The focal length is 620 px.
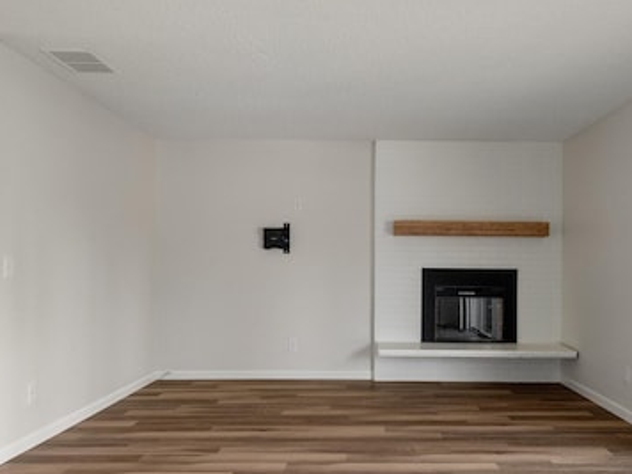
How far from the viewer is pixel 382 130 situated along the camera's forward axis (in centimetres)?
559

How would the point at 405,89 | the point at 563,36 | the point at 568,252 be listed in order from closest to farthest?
the point at 563,36 < the point at 405,89 < the point at 568,252

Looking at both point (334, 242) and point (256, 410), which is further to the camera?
point (334, 242)

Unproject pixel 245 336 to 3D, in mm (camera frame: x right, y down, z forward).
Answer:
(-683, 993, 6173)

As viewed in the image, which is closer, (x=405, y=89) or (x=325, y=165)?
(x=405, y=89)

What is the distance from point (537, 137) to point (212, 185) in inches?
125

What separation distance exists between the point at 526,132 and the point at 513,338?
199 cm

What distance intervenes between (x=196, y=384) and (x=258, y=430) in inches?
72.5

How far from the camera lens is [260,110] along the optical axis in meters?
5.02

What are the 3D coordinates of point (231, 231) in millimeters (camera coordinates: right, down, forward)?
(-820, -44, 6257)

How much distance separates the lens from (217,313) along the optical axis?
620 centimetres

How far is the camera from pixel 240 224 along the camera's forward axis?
6.26 metres

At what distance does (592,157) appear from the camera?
16.9 ft

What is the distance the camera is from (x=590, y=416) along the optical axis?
14.5 feet

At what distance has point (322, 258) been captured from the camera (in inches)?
242

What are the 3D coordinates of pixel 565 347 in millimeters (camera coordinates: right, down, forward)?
(2324, 1024, 5491)

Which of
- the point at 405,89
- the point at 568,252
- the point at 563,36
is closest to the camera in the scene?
the point at 563,36

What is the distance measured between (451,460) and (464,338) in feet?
8.58

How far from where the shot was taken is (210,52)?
369 cm

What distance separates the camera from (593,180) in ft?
16.7

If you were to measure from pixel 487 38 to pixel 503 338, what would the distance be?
348 cm

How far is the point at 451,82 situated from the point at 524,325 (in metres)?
2.86

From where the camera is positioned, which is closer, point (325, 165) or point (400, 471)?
point (400, 471)
